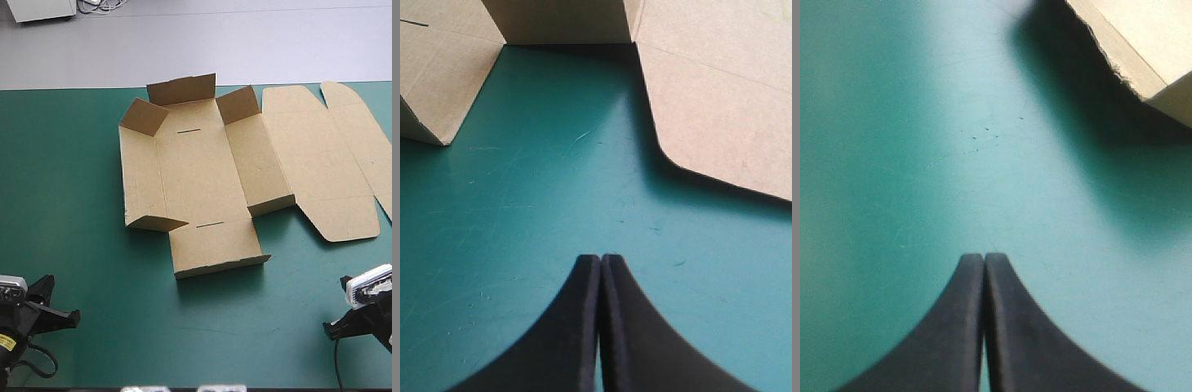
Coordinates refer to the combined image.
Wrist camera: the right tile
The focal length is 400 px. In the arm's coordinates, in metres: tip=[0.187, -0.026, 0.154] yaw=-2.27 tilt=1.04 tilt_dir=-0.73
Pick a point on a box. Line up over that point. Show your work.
Box: at (1181, 57)
Spot straight below the gripper: (981, 367)
Offset right in the picture ≈ 0.173 m
Offset up in the picture ≈ 0.234 m
Picture right, in the arm's axes = (cos(yaw), sin(yaw)) = (cos(-2.27), sin(-2.27)) = (-0.644, -0.765)
Picture up, in the arm's axes = (-sin(yaw), cos(yaw)) = (0.765, -0.644)
Move = offset right × picture right + offset up × picture up = 0.173 × (-0.644, -0.765) + 0.234 × (0.765, -0.644) = (0.068, -0.283) m
Goal = tip + move = (0.187, -0.026) + (0.068, -0.283) = (0.255, -0.309) m
Length of the move = √(0.068² + (-0.283)²) = 0.291 m
Lined up before the move (within 0.02 m)? 0.291 ≥ 0.02, so no
